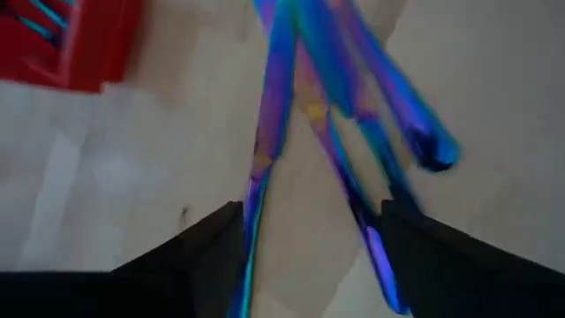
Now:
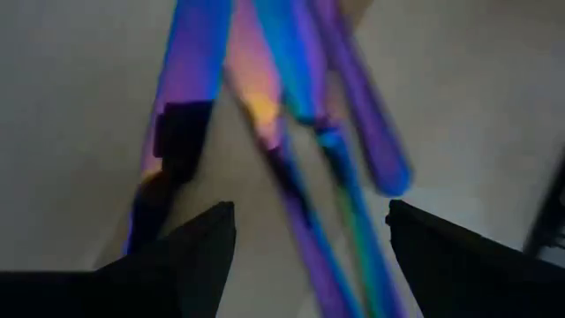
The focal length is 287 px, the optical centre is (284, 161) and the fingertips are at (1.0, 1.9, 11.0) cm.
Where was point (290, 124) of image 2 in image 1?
[338, 119]
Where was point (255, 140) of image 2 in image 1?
[314, 132]
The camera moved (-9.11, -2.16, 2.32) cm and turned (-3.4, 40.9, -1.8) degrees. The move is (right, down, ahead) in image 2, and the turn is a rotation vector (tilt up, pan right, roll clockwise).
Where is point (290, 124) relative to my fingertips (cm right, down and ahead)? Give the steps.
Same point in image 1: (338, 119)
Lens distortion: small
Without the rotation = (338, 119) rotated by (3.4, -40.9, 1.8) degrees = (118, 92)
Parallax in x = 118 − 290 = -172 px
Pixels from centre = 118 − 284 = -166 px
Depth = (focal length × move right − pixels from centre × move ahead) ÷ parallax = (287 × (-9.11) − (-166) × 2.32) ÷ (-172) = (-2614.57 − (-385.12)) ÷ (-172) = -2229.45 ÷ (-172) = 13.0 cm
Right of the camera = (x − centre x) × depth ÷ focal length = (290 − 284) × 13.0 ÷ 287 = 0.3 cm
Down from the camera = (y − centre y) × depth ÷ focal length = (124 − 161) × 13.0 ÷ 287 = -1.7 cm
Offset = (right, down, depth) − fingertips = (0.3, -1.7, 13.0) − (1.0, 1.9, 11.0) = (-0.7, -3.6, 2.0) cm
Would the fingertips close on that exact spot? no
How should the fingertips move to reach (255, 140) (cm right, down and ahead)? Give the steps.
Same point in image 1: (314, 132)
Lens distortion: small
Without the rotation = (314, 132) rotated by (3.4, -40.9, 1.8) degrees = (84, 103)
Parallax in x = 84 − 255 = -171 px
Pixels from centre = 84 − 284 = -200 px
Depth = (focal length × move right − pixels from centre × move ahead) ÷ parallax = (287 × (-9.11) − (-200) × 2.32) ÷ (-171) = (-2614.57 − (-464)) ÷ (-171) = -2150.57 ÷ (-171) = 12.6 cm
Right of the camera = (x − centre x) × depth ÷ focal length = (255 − 284) × 12.6 ÷ 287 = -1.3 cm
Down from the camera = (y − centre y) × depth ÷ focal length = (140 − 161) × 12.6 ÷ 287 = -0.9 cm
Offset = (right, down, depth) − fingertips = (-1.3, -0.9, 12.6) − (1.0, 1.9, 11.0) = (-2.3, -2.8, 1.6) cm
Would the fingertips close on that exact spot? no
